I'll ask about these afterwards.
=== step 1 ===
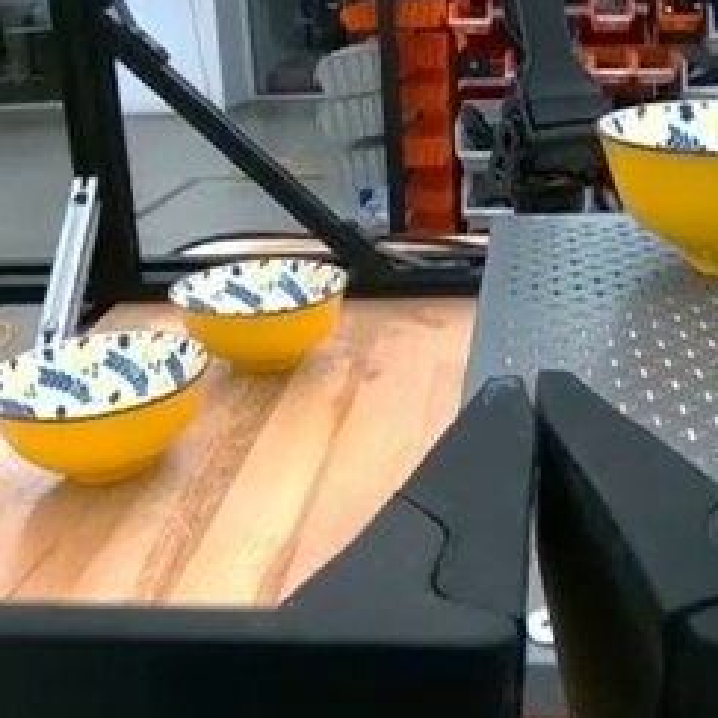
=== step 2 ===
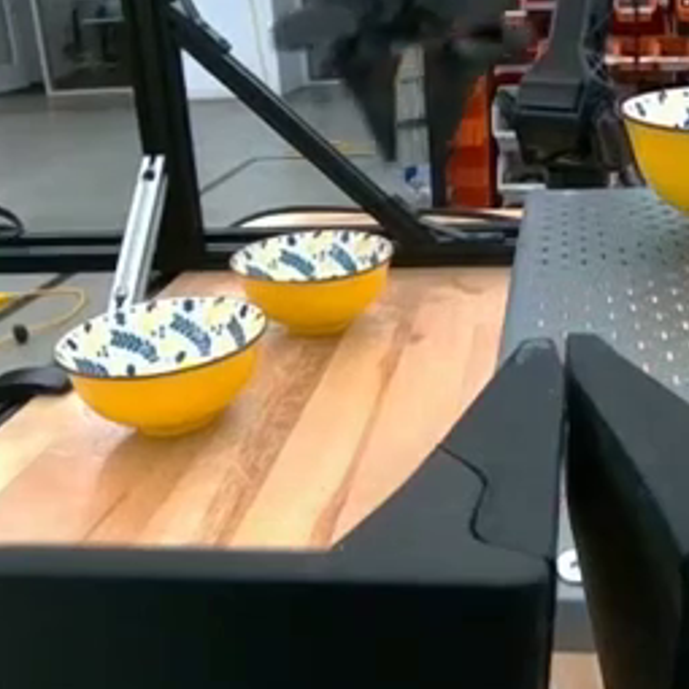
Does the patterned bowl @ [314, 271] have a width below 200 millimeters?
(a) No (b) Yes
(b) Yes
